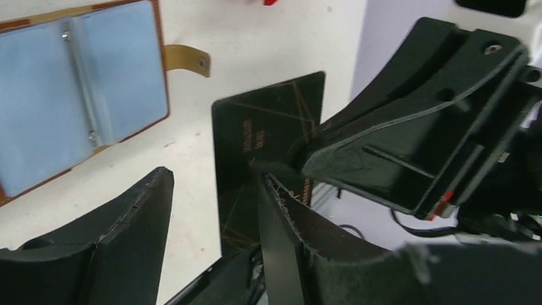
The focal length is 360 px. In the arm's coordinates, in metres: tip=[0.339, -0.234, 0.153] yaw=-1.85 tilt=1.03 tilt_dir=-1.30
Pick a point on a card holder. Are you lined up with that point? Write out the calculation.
Card holder: pixel (45, 82)
Spot straight below the gripper: (37, 110)
Gap right in the image ≈ 0.008 m
Gap up in the image ≈ 0.016 m
Image right, in the arm's axes = (cos(yaw), sin(yaw)) = (cos(-1.85), sin(-1.85)) = (-0.276, -0.961)
Image up, in the arm's axes = (-sin(yaw), cos(yaw)) = (0.961, -0.276)
Move = gap right · image right + gap up · image up = 0.008 · (-0.276, -0.961) + 0.016 · (0.961, -0.276) = (0.013, -0.012) m
Goal = tip + move = (0.339, -0.234) + (0.013, -0.012) = (0.352, -0.246) m
Length of the move = √(0.013² + (-0.012)²) = 0.018 m
Lined up (within 0.02 m)? 0.018 < 0.02, so yes
